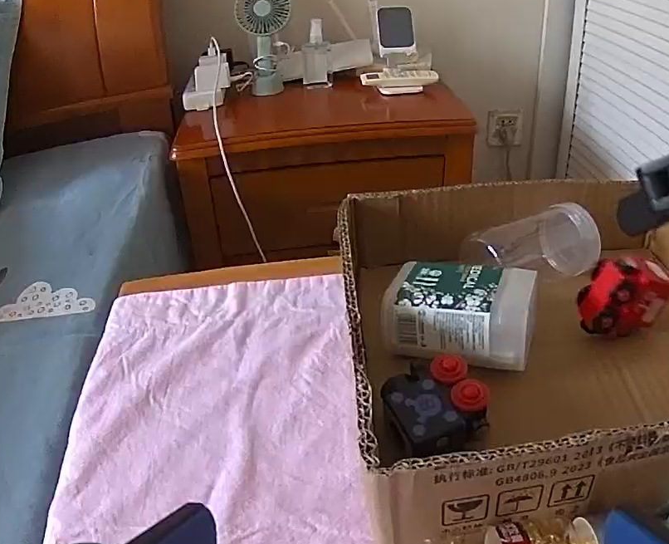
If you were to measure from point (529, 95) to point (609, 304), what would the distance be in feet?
3.699

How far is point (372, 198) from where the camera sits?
1.421 feet

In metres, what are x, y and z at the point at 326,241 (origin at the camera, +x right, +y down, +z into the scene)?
(-0.014, -0.052, 1.040)

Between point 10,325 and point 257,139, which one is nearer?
point 10,325

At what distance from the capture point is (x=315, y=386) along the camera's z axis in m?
0.376

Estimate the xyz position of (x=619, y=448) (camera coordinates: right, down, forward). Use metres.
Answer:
(0.118, 0.072, 0.230)

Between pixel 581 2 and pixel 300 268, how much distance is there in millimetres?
1048

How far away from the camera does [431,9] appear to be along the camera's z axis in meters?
1.225

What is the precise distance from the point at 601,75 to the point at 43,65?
1073 mm

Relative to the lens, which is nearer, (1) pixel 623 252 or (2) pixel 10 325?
(1) pixel 623 252

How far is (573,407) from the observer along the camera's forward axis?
1.048ft

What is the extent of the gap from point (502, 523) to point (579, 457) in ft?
0.167

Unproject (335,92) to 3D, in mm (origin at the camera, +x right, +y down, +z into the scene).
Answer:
(-3, -321, 1079)

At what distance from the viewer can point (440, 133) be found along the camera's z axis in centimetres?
94.8

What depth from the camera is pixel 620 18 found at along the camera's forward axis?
103.2 cm

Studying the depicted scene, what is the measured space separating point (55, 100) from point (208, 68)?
0.960ft

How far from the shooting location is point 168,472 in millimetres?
329

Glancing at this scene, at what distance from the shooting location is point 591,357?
354mm

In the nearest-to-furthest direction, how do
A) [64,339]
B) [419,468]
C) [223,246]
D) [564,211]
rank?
[419,468] → [564,211] → [64,339] → [223,246]

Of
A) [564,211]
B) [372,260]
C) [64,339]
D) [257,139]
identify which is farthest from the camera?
[257,139]

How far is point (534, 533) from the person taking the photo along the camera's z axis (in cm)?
23.1

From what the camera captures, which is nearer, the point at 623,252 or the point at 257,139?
the point at 623,252

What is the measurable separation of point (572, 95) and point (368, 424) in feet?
4.119
